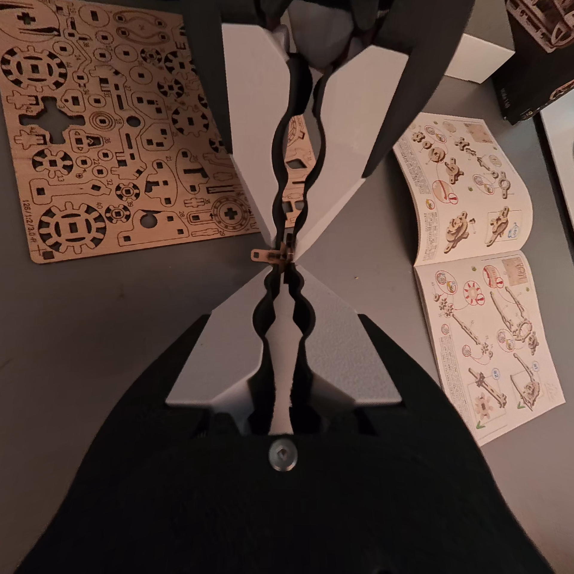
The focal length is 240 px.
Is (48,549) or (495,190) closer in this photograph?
(48,549)

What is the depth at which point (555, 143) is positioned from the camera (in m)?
0.292

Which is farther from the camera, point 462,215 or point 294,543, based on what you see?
point 462,215

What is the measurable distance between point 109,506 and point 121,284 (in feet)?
0.399

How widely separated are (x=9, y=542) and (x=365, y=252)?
0.252 m

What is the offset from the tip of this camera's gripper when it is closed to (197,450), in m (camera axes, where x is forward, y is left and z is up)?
(-0.102, 0.017, -0.048)

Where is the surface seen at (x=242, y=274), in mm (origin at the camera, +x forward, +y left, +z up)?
(160, 30, 8)

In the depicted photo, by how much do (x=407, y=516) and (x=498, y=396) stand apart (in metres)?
0.242

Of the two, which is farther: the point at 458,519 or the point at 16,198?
the point at 16,198

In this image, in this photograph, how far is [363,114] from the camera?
3.58 inches

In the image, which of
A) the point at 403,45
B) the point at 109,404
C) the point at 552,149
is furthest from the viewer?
the point at 552,149

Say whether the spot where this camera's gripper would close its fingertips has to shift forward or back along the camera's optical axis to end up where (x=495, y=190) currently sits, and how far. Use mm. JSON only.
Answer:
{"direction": "forward", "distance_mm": 69}

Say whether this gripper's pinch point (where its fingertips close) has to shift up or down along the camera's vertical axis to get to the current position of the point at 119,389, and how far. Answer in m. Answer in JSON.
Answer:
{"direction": "down", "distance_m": 0.069}

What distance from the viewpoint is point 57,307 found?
0.420ft

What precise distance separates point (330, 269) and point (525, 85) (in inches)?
11.78

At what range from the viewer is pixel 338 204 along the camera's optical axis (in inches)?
4.60

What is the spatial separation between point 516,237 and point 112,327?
344mm

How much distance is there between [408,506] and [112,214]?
0.582 ft

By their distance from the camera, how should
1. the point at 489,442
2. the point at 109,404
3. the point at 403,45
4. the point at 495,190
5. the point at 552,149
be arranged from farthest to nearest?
1. the point at 552,149
2. the point at 495,190
3. the point at 489,442
4. the point at 109,404
5. the point at 403,45

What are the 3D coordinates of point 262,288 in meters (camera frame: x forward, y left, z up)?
(0.109, 0.011, -0.001)

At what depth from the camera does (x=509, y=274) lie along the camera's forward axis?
23.4 cm

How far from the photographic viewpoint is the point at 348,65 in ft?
0.271

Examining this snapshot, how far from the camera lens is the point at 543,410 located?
0.224 meters

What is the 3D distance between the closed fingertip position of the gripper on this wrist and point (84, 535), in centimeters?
13.0

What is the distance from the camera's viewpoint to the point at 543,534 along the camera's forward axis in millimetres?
204

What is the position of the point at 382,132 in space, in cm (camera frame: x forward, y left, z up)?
(9.4, -3.7, 6.0)

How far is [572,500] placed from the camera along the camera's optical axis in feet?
0.721
